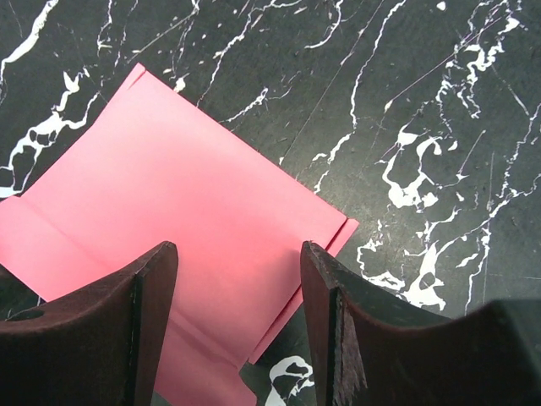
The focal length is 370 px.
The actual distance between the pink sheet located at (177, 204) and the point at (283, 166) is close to 2.5 in.
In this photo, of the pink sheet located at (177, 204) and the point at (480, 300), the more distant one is the point at (480, 300).
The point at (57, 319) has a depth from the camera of 2.7 in.
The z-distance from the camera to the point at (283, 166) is 7.7 in.
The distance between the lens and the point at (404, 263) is 7.5 in.
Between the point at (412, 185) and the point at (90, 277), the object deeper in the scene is the point at (412, 185).
